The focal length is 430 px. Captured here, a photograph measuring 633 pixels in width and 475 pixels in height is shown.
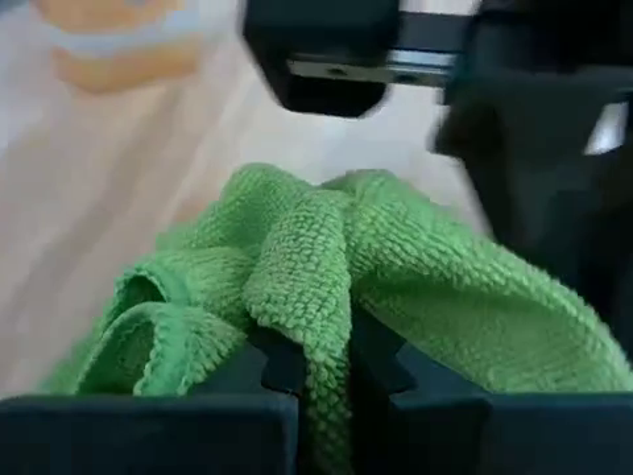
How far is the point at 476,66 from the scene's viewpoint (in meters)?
0.107

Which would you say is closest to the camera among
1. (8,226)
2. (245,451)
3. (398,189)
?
(245,451)

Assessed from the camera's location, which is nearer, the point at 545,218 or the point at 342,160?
the point at 545,218

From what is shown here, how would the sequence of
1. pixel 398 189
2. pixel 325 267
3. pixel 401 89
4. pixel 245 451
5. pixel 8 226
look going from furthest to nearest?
1. pixel 401 89
2. pixel 8 226
3. pixel 398 189
4. pixel 325 267
5. pixel 245 451

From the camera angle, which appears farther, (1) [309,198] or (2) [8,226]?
(2) [8,226]

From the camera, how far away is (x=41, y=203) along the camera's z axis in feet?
0.509

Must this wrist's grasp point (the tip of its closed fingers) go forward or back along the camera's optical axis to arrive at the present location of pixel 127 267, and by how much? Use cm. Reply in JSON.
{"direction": "forward", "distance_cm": 2.8}

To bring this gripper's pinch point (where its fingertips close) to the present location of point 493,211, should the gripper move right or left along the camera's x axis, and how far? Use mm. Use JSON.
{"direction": "right", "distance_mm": 49}

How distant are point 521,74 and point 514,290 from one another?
0.169 ft

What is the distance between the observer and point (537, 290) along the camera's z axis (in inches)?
3.97

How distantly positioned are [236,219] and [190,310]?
40 millimetres

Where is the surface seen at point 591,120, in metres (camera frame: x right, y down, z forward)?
(0.067, -0.029, 0.111)

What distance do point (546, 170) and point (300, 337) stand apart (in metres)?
0.082

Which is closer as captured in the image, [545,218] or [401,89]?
[545,218]

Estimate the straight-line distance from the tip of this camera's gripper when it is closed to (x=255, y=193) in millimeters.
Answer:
39

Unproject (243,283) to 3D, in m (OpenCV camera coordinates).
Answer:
(-0.018, 0.011, 0.102)

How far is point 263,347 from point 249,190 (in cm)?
6.2

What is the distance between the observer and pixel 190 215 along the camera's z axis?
154 mm

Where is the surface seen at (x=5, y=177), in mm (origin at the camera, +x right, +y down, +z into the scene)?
(-128, -25, 165)

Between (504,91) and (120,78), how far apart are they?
0.185 meters

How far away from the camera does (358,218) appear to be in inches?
4.14

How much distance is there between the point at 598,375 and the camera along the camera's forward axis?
0.313ft

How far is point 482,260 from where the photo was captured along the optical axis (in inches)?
4.01

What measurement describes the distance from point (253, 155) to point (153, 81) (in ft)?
0.270

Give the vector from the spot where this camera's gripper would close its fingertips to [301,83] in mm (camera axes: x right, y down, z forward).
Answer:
(-5, -60, 7)

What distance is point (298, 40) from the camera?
10.2 centimetres

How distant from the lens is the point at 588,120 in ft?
0.364
